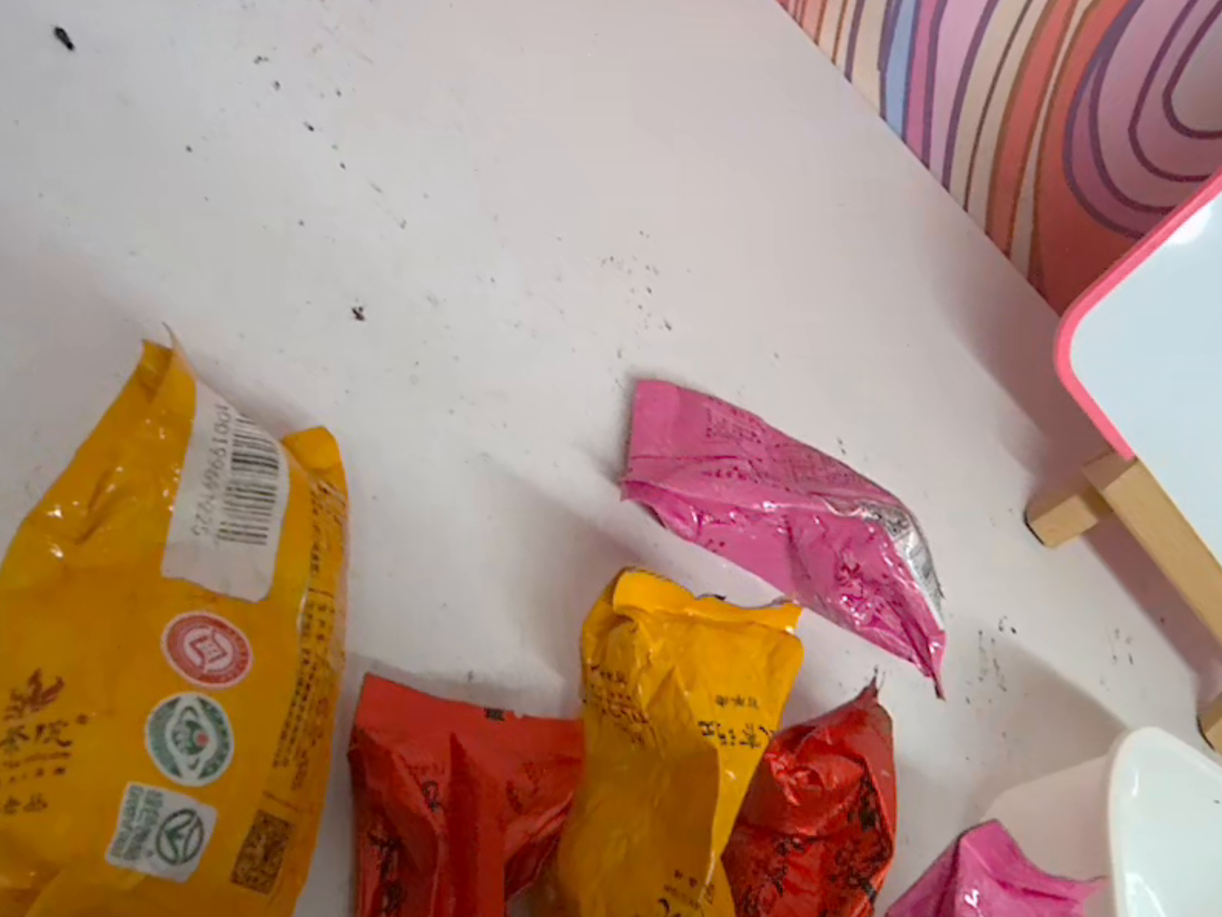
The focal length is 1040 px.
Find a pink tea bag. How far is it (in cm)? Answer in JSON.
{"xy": [734, 484], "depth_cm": 30.1}
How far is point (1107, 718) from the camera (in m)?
0.476
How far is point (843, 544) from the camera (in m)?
0.321
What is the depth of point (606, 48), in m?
0.390
